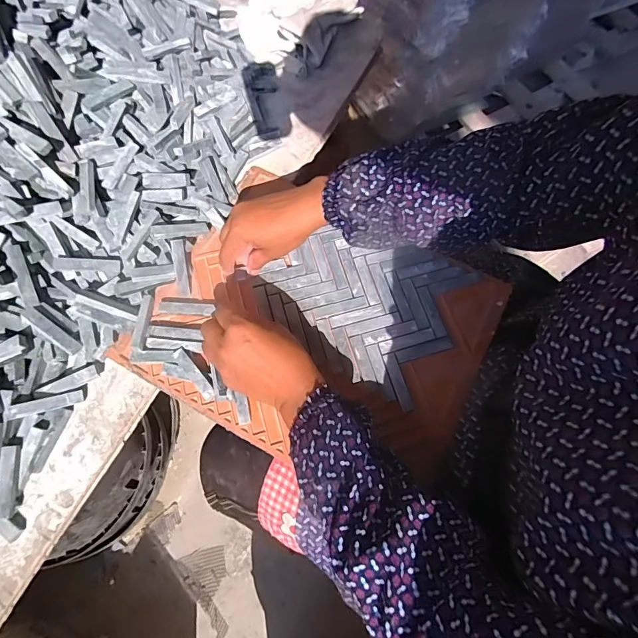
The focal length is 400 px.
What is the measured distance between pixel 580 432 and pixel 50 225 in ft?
1.655

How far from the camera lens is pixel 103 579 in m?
0.731

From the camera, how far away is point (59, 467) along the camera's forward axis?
390 mm

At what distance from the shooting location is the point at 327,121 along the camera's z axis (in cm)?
56.3

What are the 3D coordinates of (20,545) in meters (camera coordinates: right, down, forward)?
(-0.273, 0.207, 0.363)

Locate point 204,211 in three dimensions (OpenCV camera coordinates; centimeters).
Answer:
(-13.4, -12.6, 46.5)

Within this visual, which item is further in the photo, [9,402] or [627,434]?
[9,402]

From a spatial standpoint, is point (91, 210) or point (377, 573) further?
point (91, 210)

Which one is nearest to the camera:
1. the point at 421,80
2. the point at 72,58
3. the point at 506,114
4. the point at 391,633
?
the point at 391,633

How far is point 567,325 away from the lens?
10.01 inches

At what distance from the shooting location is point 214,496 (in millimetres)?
482

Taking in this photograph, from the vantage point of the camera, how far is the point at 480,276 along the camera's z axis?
468 millimetres

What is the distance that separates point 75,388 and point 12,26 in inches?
15.43

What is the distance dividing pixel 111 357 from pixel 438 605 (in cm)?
37.2

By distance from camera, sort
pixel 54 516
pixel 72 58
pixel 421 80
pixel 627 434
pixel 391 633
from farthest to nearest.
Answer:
pixel 421 80
pixel 72 58
pixel 54 516
pixel 391 633
pixel 627 434

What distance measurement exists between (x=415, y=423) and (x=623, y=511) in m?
0.247

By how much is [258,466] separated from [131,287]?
0.242 metres

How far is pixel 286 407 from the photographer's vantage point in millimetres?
346

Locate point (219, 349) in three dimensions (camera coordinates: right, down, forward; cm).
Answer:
(-8.7, 2.6, 34.7)

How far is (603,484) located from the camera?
192mm

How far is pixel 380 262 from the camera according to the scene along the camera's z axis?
1.555 feet

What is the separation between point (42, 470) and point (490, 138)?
20.83 inches
